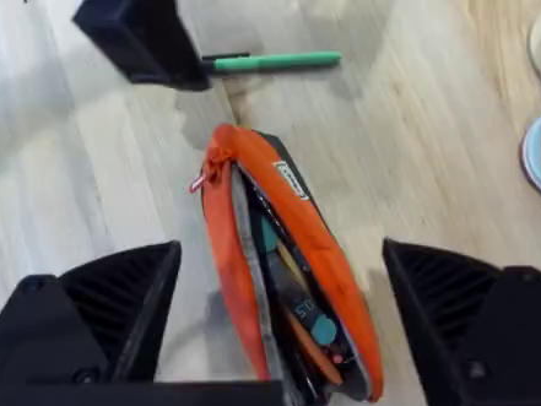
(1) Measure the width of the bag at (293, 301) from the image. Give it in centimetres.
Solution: 8.6cm
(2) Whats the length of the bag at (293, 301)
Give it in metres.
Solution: 0.214m
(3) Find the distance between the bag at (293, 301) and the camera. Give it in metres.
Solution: 0.345m
